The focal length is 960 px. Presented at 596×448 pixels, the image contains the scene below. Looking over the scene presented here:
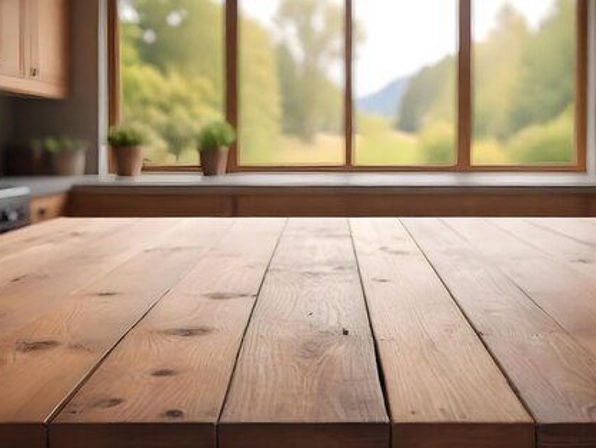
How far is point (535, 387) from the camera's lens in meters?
0.83

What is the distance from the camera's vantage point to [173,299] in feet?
4.21

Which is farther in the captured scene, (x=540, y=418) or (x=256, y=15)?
(x=256, y=15)

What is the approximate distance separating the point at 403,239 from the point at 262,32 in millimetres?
3177

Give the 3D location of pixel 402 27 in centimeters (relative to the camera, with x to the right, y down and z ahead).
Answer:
(54, -102, 497)

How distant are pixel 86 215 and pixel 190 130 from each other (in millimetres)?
920

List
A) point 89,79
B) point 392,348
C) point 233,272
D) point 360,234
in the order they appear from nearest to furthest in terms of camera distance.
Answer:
1. point 392,348
2. point 233,272
3. point 360,234
4. point 89,79

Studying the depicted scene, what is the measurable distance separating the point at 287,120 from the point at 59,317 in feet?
12.9

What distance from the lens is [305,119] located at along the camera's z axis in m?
5.02

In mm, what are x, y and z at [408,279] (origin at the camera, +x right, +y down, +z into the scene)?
(167, 85, 1457)

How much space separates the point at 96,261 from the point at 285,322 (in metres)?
0.62

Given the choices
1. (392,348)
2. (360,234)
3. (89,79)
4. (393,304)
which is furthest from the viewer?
(89,79)

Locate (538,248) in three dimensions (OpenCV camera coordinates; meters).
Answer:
(0.46, 0.05, 1.82)

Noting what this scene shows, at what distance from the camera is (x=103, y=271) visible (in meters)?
1.54

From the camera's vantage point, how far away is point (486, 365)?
91cm

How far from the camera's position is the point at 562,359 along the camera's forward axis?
93 cm

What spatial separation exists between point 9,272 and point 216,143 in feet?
10.7

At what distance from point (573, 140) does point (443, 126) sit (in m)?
0.68

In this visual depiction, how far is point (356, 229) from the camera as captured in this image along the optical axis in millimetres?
2254

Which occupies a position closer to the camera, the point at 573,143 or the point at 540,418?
the point at 540,418

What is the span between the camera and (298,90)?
16.4ft

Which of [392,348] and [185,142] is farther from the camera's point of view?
[185,142]

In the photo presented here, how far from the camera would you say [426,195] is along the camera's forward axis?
412 cm
